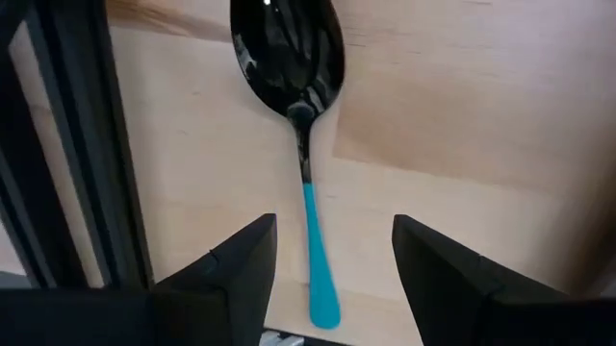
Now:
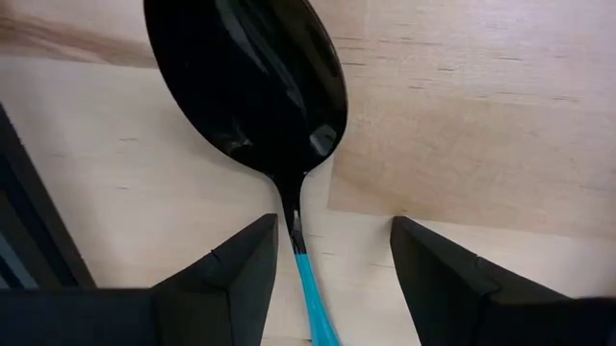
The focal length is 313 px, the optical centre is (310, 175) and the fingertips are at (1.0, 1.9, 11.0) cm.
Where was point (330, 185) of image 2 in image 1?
[335, 137]
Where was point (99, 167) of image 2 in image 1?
[169, 113]
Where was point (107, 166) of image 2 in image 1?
[175, 113]
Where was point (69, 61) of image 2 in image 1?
[169, 34]
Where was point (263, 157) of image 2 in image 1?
[284, 96]
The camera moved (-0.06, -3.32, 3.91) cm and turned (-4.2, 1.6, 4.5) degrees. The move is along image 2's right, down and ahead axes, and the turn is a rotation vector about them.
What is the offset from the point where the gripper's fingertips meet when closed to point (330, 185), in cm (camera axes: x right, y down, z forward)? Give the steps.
In image 1: (335, 137)
Lens distortion: small
Without the rotation = (335, 137) rotated by (4.2, -1.6, -4.5) degrees = (322, 112)
Parallax in y = 112 − 185 = -73 px
Pixels from centre = 112 − 175 = -63 px
Depth = (focal length × move down − pixels from centre × move ahead) ÷ parallax = (313 × (-3.32) − (-63) × 3.91) ÷ (-73) = (-1039.16 − (-246.33)) ÷ (-73) = -792.83 ÷ (-73) = 10.9 cm
Right of the camera = (x − centre x) × depth ÷ focal length = (330 − 310) × 10.9 ÷ 313 = 0.7 cm
Down from the camera = (y − centre y) × depth ÷ focal length = (185 − 175) × 10.9 ÷ 313 = 0.3 cm
From the fingertips = (right, down, depth) − fingertips = (0.7, 0.3, 10.9) − (1.0, 1.9, 11.0) = (-0.3, -1.6, -0.1) cm
Is that point where the fingertips would close? maybe
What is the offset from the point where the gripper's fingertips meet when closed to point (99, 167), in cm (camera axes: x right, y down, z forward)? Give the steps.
In image 1: (169, 113)
Lens distortion: small
Without the rotation = (169, 113) rotated by (4.2, -1.6, -4.5) degrees = (150, 100)
Parallax in y = 100 − 167 = -67 px
Pixels from centre = 100 − 175 = -75 px
Depth = (focal length × move down − pixels from centre × move ahead) ÷ parallax = (313 × (-3.32) − (-75) × 3.91) ÷ (-67) = (-1039.16 − (-293.25)) ÷ (-67) = -745.91 ÷ (-67) = 11.1 cm
Right of the camera = (x − centre x) × depth ÷ focal length = (99 − 310) × 11.1 ÷ 313 = -7.5 cm
Down from the camera = (y − centre y) × depth ÷ focal length = (167 − 175) × 11.1 ÷ 313 = -0.3 cm
From the fingertips = (right, down, depth) − fingertips = (-7.5, -0.3, 11.1) − (1.0, 1.9, 11.0) = (-8.5, -2.2, 0.1) cm
Is that point where the fingertips would close? no
